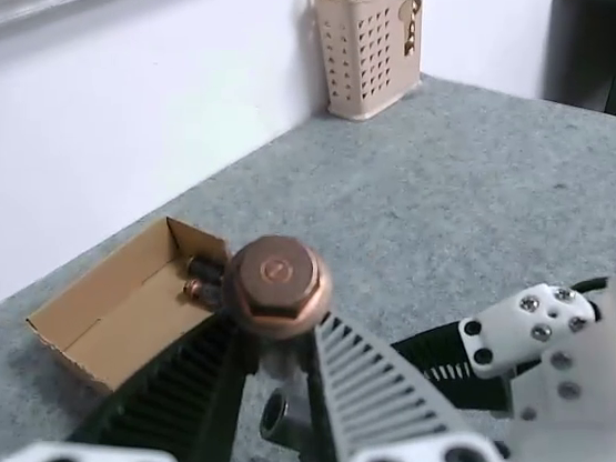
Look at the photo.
The real-world distance between the surface at (384,302) and the surface at (43,27) is approximately 38.1 cm.
The surface at (70,227) is at a depth of 51.7 cm.
The distance separating the surface at (70,227) and the surface at (9,37) is roughly 19.0 cm.
A straight line from the surface at (377,11) to the surface at (406,233) would be 29.2 cm long.
In the comparison between the surface at (9,37) and the surface at (105,184), the closer to the camera is the surface at (9,37).
The camera is separated from the surface at (406,233) by 49.5 cm.
From the viewpoint of this photo, the surface at (377,11) is 61.0 cm away.
